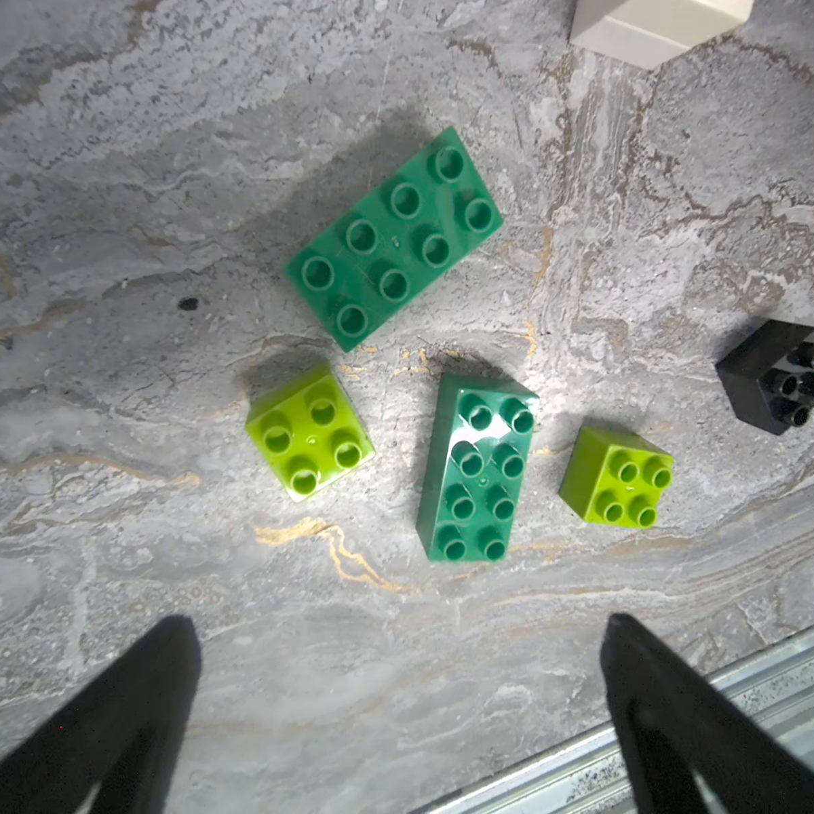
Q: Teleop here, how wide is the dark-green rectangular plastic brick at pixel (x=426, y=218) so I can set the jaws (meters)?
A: Something like 0.030 m.
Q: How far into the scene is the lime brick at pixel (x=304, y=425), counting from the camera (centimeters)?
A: Approximately 14.2 cm.
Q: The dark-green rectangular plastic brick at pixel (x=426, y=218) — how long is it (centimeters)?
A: Around 6.1 cm long.
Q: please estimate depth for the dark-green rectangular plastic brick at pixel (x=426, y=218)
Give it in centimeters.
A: 13.4 cm, roughly.
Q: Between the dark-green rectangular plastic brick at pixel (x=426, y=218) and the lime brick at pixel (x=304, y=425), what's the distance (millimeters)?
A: Roughly 69 mm in a straight line.
